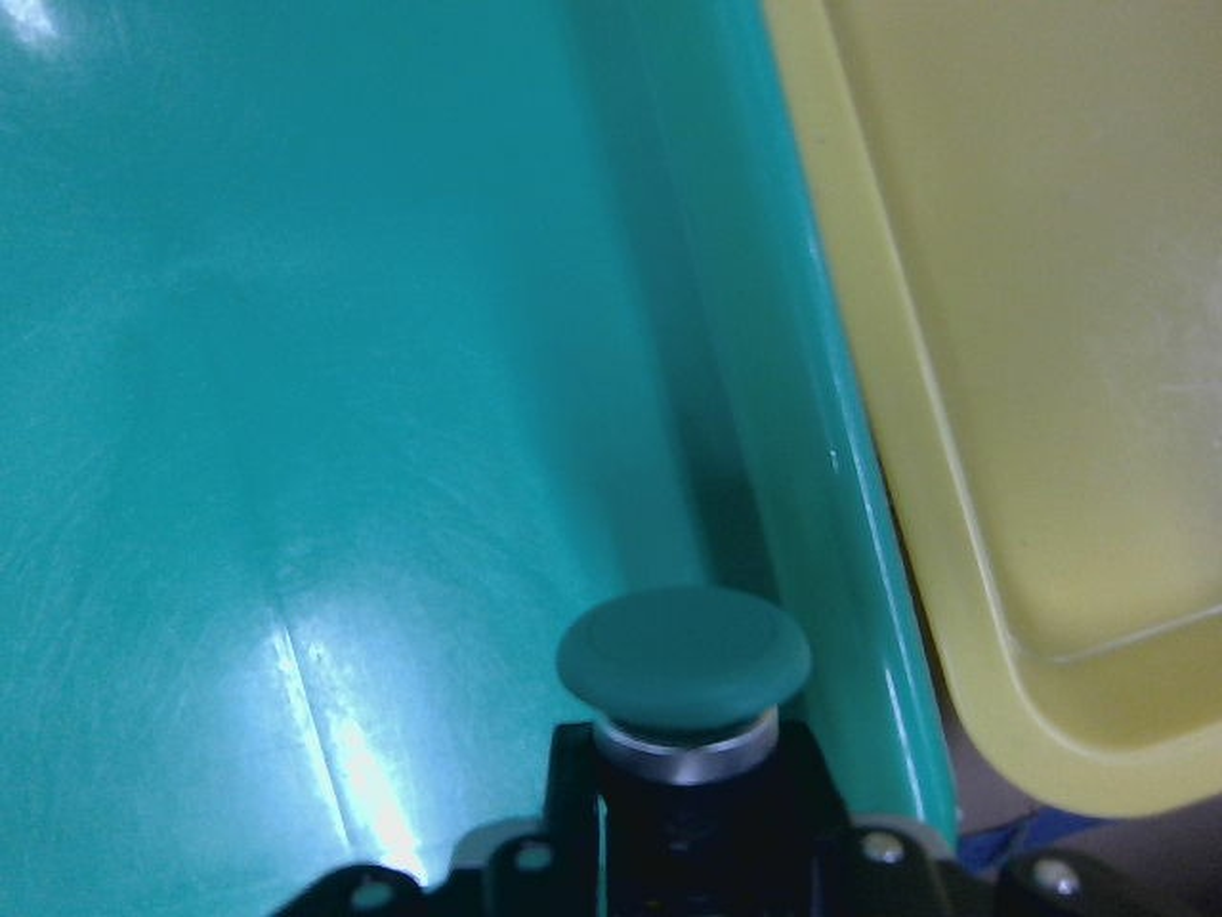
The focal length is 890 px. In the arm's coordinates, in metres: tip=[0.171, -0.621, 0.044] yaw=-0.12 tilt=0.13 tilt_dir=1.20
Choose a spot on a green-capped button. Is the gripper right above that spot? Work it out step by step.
Green-capped button: pixel (684, 661)
Going straight down, the gripper lands at: (680, 778)
Gap right in the picture ≈ -0.001 m
Gap up in the picture ≈ 0.026 m
Picture right, in the arm's axes = (cos(yaw), sin(yaw)) = (cos(-0.12), sin(-0.12)) = (0.993, -0.120)
Picture up, in the arm's axes = (-sin(yaw), cos(yaw)) = (0.120, 0.993)
Move = gap right × picture right + gap up × picture up = -0.001 × (0.993, -0.120) + 0.026 × (0.120, 0.993) = (0.002, 0.026) m
Target = tip + move = (0.171, -0.621) + (0.002, 0.026) = (0.173, -0.595) m
Length of the move = √(0.002² + 0.026²) = 0.026 m
Lined up (within 0.02 m)? 0.026 ≥ 0.02, so no
